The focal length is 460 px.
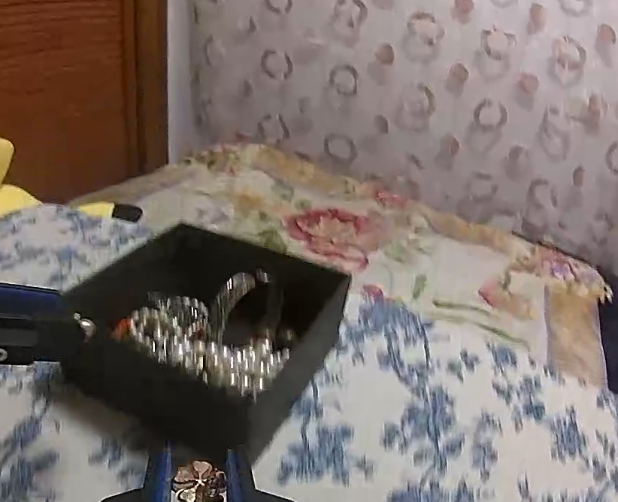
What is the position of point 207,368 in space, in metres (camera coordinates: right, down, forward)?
(-0.051, 0.059, 0.224)

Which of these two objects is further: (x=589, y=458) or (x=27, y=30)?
(x=27, y=30)

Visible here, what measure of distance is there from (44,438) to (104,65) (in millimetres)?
1195

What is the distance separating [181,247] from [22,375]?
14.1cm

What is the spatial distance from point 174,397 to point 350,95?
2.00 metres

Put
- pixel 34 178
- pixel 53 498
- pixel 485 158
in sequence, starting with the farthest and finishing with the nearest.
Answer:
1. pixel 485 158
2. pixel 34 178
3. pixel 53 498

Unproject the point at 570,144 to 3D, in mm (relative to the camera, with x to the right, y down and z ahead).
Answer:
(1150, -507, 1752)

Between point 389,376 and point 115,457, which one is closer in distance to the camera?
point 115,457

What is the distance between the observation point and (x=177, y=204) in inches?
43.02

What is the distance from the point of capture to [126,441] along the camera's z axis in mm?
213

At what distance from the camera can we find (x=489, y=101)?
1.83 metres

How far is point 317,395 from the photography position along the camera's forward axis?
0.27m

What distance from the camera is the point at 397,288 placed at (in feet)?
3.18

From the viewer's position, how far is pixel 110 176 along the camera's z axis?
1280 millimetres

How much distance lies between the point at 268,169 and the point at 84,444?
1254mm

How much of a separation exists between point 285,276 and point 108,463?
159 millimetres

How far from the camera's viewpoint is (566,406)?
0.29m

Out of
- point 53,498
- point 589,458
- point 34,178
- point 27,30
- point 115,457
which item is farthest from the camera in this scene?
point 34,178

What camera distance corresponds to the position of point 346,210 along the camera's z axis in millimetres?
1290

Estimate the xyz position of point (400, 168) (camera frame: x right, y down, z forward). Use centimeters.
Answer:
(42.6, -38.3, 208.6)

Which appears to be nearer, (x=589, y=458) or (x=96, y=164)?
(x=589, y=458)

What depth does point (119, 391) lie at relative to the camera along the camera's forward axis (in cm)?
21.9

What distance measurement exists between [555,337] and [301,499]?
0.89m
